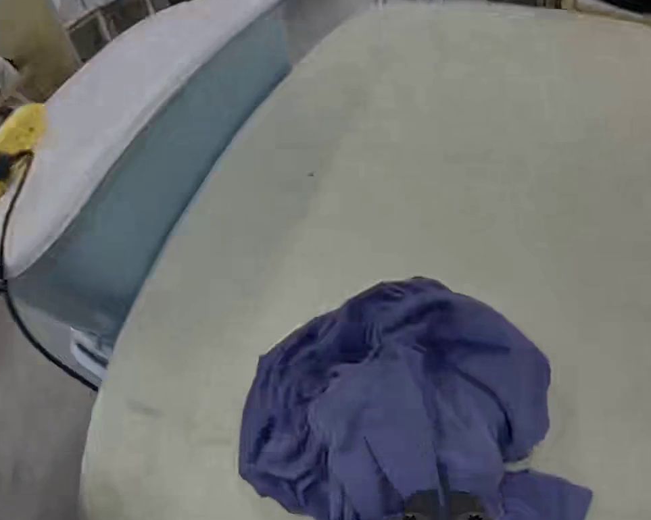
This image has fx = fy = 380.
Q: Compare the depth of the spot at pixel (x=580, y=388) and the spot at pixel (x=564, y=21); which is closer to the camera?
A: The spot at pixel (x=580, y=388)
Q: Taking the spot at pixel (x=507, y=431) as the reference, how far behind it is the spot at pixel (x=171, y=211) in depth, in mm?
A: 273 millimeters
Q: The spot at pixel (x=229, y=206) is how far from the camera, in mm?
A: 444 millimeters
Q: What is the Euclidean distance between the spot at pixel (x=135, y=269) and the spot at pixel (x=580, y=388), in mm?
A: 440 millimeters
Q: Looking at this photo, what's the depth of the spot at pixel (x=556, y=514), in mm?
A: 164 millimeters
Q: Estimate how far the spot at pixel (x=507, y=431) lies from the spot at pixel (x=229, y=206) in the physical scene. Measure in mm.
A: 372 millimeters
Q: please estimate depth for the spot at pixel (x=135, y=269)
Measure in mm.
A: 403 millimeters
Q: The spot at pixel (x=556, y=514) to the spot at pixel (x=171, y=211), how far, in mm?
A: 480 millimeters
